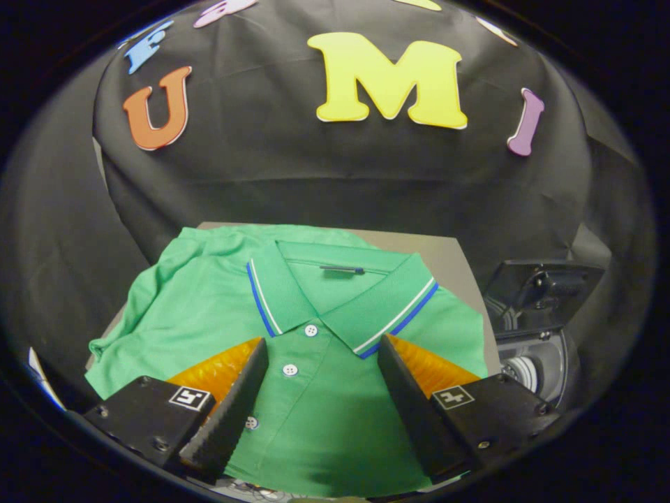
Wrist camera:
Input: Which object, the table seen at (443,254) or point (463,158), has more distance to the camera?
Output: point (463,158)
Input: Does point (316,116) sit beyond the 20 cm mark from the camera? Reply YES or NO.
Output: YES
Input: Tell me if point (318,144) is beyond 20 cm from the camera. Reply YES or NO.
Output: YES
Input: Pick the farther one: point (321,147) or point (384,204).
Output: point (384,204)
